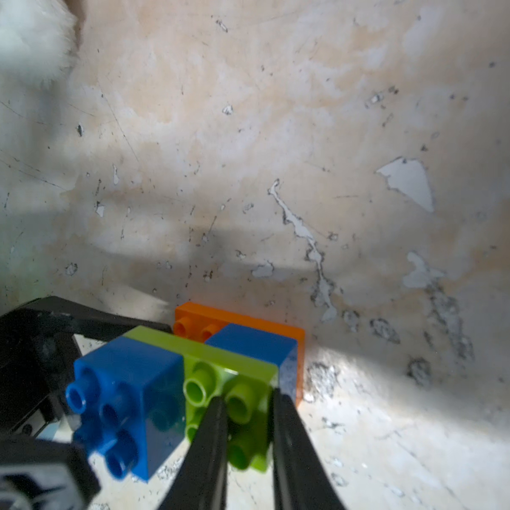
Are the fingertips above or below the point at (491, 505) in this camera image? Above.
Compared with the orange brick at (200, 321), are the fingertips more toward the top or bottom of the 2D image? Bottom.
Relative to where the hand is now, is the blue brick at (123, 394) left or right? Left.
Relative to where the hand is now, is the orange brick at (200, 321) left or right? Left.
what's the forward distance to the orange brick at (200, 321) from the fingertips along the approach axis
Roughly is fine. 4 centimetres.
